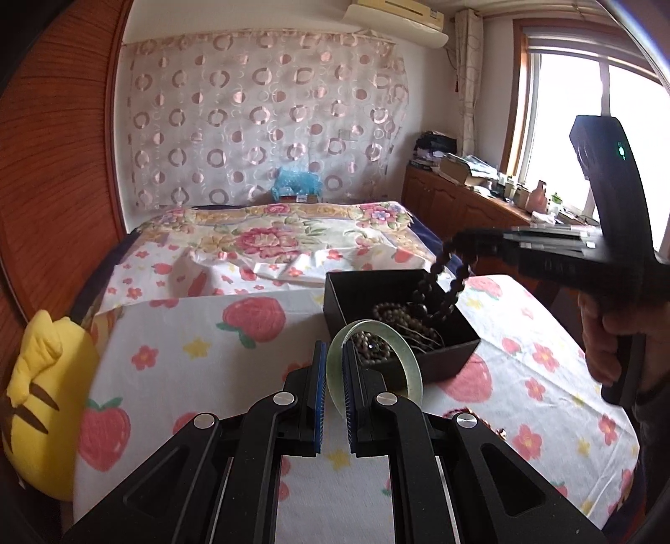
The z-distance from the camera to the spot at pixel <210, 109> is 1.39 metres.
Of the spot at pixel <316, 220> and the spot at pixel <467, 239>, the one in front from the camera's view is the spot at pixel <467, 239>.
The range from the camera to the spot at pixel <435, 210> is 1.85 metres.
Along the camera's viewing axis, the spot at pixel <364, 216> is 1.36 metres out.
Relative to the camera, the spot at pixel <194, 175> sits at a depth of 1.64 metres.
